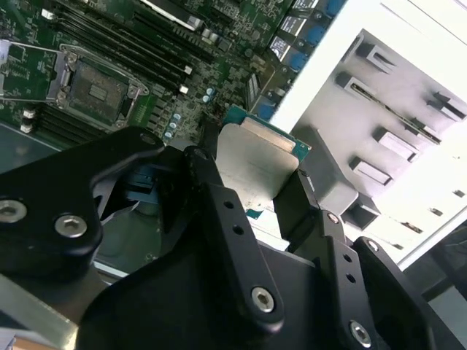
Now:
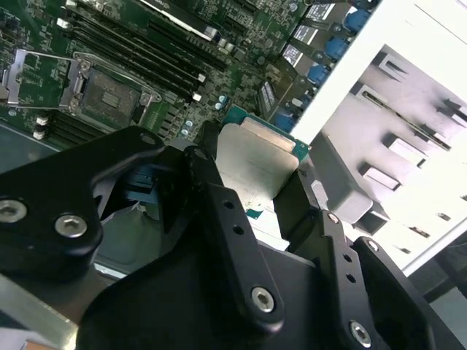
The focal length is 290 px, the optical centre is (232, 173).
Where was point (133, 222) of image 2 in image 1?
[121, 216]
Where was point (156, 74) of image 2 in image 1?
[143, 67]
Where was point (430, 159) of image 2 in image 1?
[421, 153]
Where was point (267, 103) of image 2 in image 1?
[252, 94]
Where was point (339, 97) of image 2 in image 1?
[318, 84]
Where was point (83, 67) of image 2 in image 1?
[70, 59]
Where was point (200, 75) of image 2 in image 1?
[186, 67]
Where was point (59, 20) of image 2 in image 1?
[44, 11]
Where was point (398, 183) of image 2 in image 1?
[389, 177]
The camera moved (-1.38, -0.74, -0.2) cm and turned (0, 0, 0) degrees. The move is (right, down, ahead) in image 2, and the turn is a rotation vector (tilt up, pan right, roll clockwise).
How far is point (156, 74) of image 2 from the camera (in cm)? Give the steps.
In image 1: (143, 67)
Lens distortion: small
Without the rotation = (143, 67) rotated by (0, 0, 0) degrees = (143, 67)
Disparity in x = 143 - 156 = -13 px
Pixels from centre = 143 - 232 = -89 px
Depth = (focal length * move right - pixels from centre * move ahead) / disparity = (290 * (-1.38) - (-89) * (-0.2)) / (-13) = (-400.2 - 17.8) / (-13) = -418 / (-13) = 32.2 cm
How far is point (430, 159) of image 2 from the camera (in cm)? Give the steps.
In image 1: (421, 153)
Lens distortion: small
Without the rotation = (421, 153) rotated by (0, 0, 0) degrees = (421, 153)
Disparity in x = 421 - 430 = -9 px, too small to triangulate
Depth ≈ 37.5 cm
